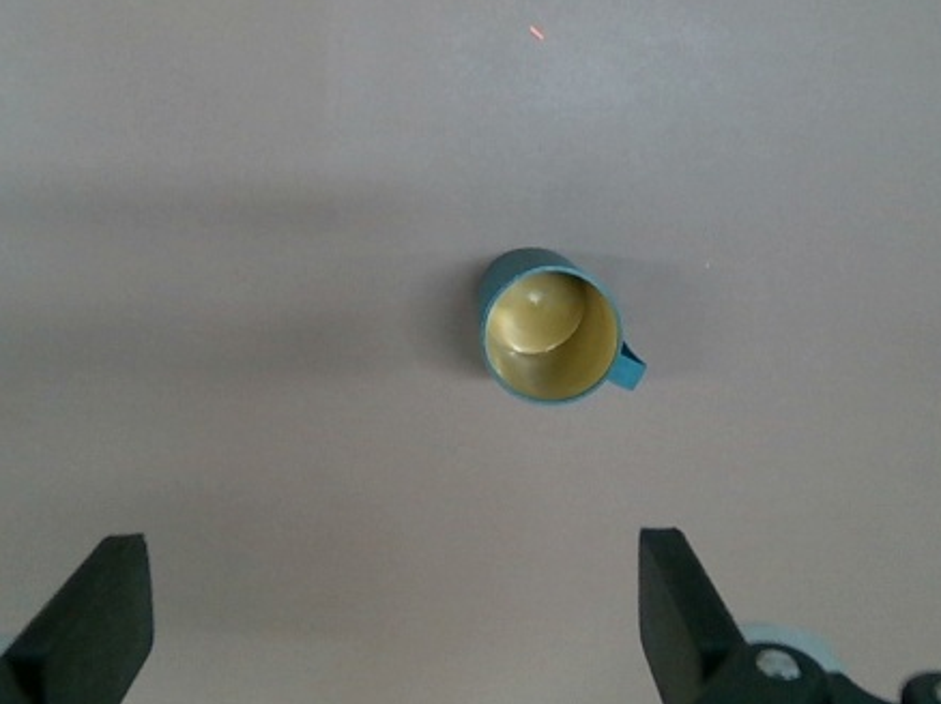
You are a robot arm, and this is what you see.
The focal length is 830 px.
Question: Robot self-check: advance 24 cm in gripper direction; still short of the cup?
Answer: yes

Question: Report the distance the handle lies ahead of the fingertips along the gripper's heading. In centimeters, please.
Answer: 32.8

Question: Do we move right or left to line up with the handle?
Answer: right

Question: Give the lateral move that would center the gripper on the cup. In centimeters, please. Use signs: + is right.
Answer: 8.6

